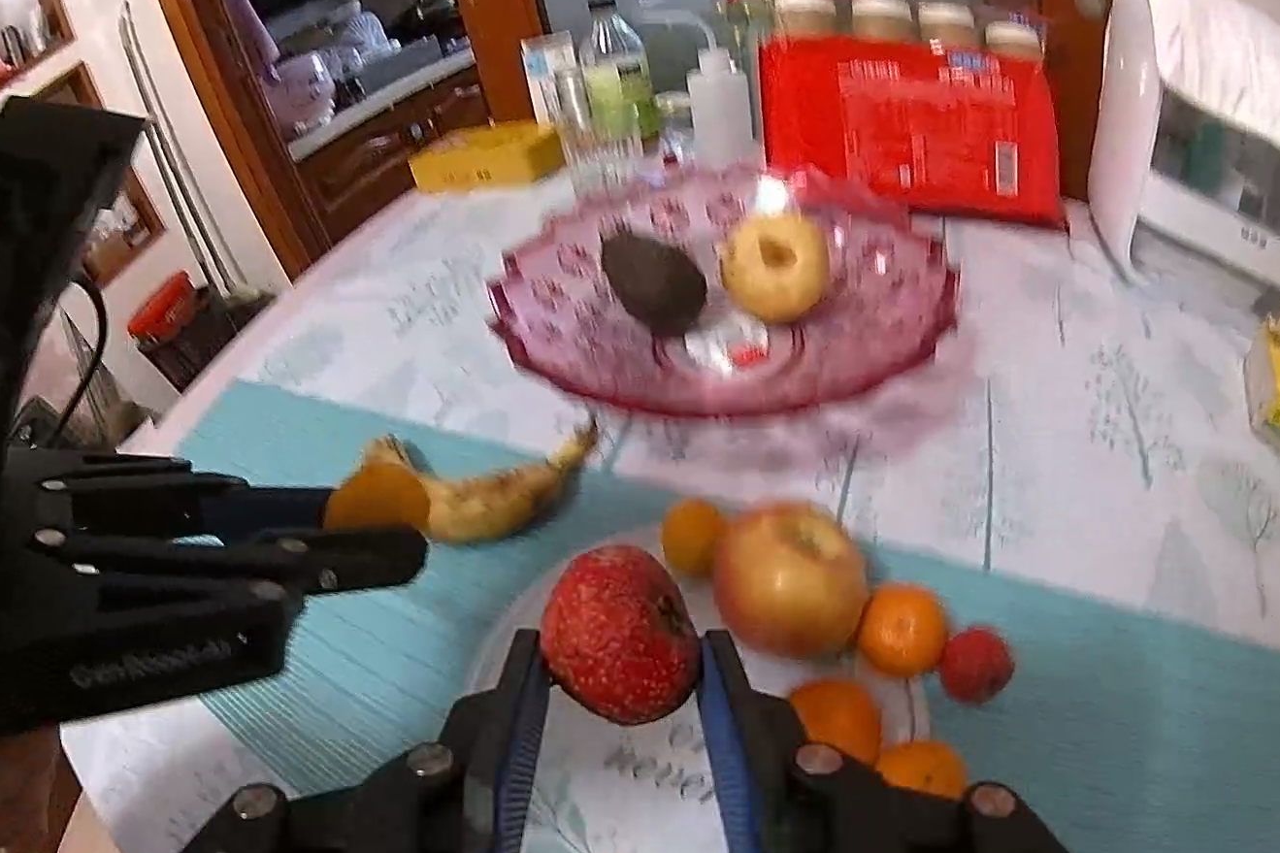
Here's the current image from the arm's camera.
Width-wise, the red speckled fruit comes in at 3 cm.
The estimated depth of the red speckled fruit from the camera is 10 cm.
